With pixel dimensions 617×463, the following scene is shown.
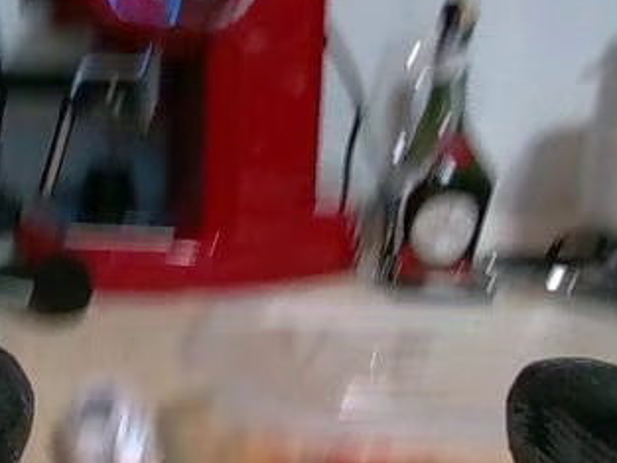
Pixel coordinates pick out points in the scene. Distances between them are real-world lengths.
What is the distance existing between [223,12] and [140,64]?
81 millimetres

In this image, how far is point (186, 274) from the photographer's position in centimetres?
58.5

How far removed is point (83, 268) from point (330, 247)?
202mm

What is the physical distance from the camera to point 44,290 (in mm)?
484

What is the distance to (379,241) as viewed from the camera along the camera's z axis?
776 mm

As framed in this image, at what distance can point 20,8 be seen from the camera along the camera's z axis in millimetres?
719

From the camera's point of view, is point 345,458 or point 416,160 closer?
point 345,458

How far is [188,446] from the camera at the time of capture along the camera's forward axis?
303 millimetres

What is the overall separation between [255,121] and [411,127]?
218 mm

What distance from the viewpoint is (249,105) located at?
0.590 metres

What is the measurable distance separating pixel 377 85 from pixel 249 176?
0.296 meters

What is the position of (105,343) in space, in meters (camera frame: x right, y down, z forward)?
(-0.118, 0.065, 0.450)

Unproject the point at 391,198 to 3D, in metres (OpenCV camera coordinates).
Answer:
(0.073, -0.028, 0.747)

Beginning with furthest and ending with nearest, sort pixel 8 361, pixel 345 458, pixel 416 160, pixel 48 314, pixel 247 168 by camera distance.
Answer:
1. pixel 416 160
2. pixel 247 168
3. pixel 48 314
4. pixel 345 458
5. pixel 8 361

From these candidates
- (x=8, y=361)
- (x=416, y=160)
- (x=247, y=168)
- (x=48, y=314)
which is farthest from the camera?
(x=416, y=160)

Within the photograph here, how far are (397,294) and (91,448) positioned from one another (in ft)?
1.386

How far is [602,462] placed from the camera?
0.083m

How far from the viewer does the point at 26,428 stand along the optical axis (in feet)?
0.316

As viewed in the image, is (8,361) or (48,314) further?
(48,314)

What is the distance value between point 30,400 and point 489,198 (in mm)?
715

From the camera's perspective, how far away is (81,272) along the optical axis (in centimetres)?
50.4

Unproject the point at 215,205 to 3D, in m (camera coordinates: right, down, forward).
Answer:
(-0.070, -0.018, 0.596)

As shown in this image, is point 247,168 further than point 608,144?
No
